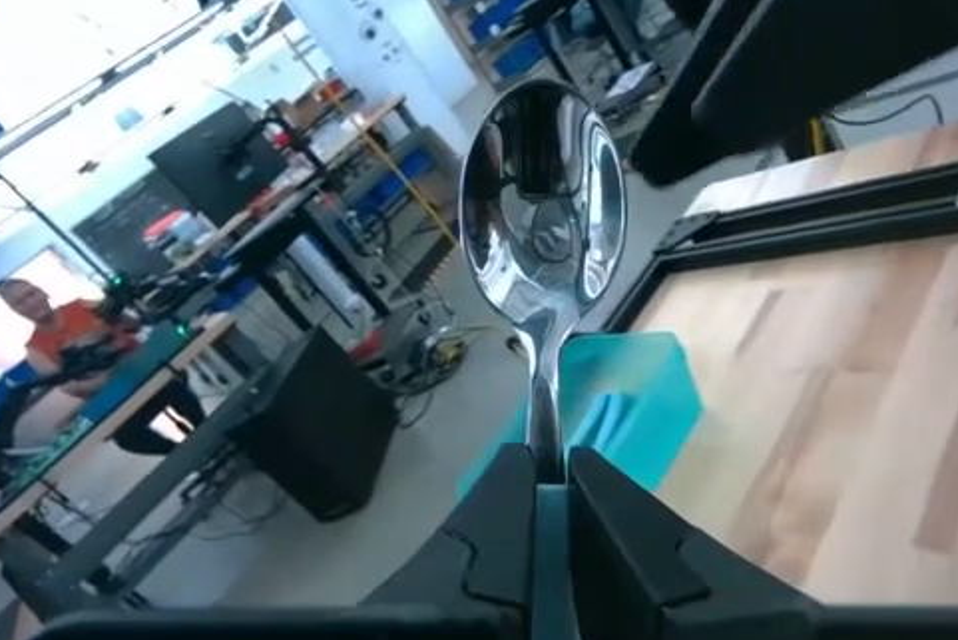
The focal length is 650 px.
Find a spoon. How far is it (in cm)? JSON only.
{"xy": [544, 184], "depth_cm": 11.7}
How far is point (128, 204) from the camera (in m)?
4.37
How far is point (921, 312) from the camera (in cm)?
45.1
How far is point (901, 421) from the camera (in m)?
0.40
